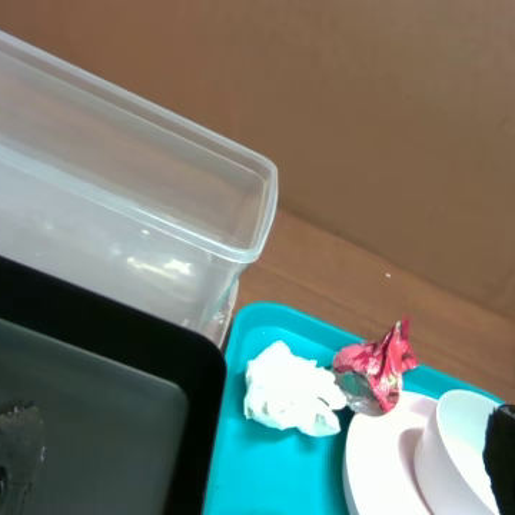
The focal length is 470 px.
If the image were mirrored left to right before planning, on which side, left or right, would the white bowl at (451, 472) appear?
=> left
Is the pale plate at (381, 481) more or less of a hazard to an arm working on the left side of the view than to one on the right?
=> less
